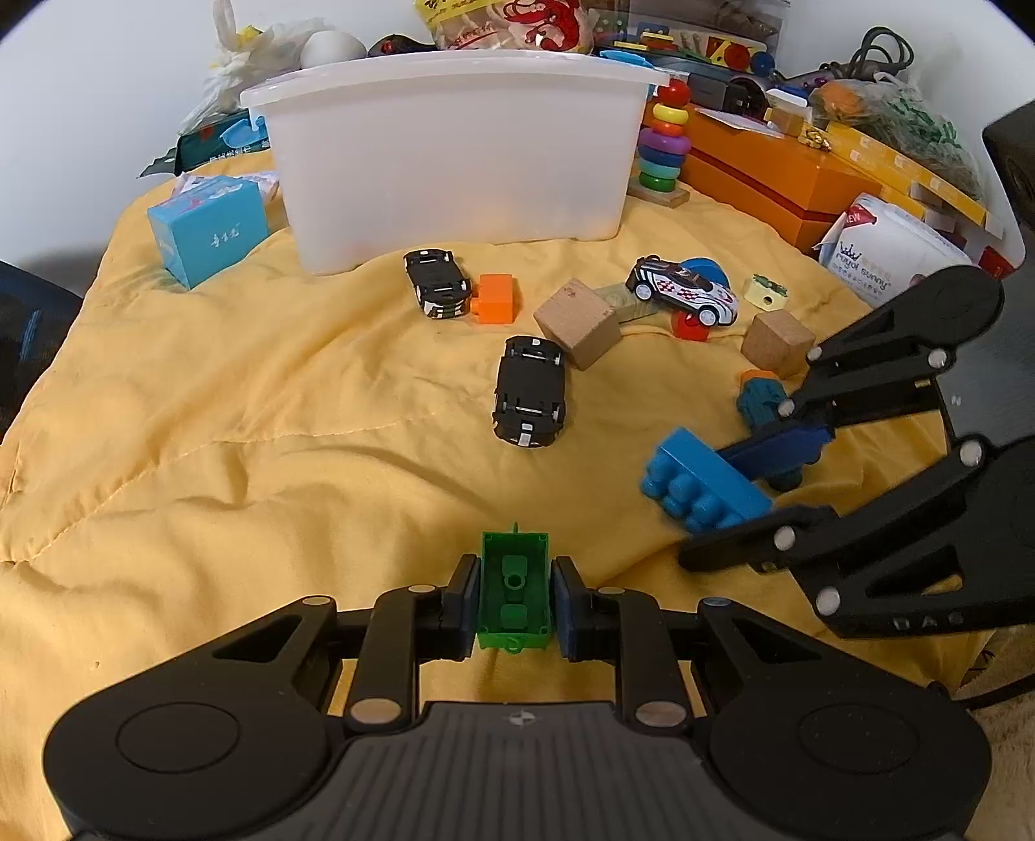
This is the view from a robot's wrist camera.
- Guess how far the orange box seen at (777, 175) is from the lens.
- About 34.7 centimetres
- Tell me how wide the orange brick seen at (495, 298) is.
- About 2.5 centimetres
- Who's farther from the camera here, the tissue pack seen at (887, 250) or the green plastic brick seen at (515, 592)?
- The tissue pack
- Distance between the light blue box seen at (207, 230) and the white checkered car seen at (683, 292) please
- About 33.6 centimetres
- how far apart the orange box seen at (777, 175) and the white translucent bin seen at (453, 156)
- About 30.7 centimetres
